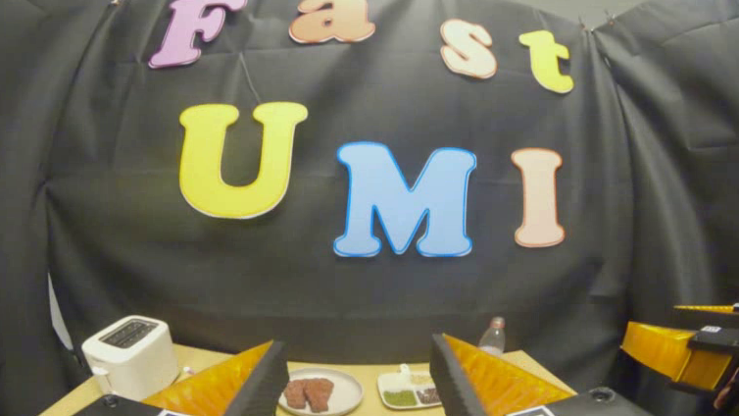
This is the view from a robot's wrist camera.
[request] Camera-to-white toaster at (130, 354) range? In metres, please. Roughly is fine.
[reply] The camera is separated from the white toaster at (130, 354) by 0.42 metres.
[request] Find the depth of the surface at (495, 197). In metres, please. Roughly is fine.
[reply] The surface at (495, 197) has a depth from the camera of 0.81 metres.
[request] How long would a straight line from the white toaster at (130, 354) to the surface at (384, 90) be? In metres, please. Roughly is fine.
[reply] A straight line from the white toaster at (130, 354) to the surface at (384, 90) would be 0.93 metres long.
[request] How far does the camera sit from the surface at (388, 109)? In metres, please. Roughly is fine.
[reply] The surface at (388, 109) is at a depth of 0.78 metres.
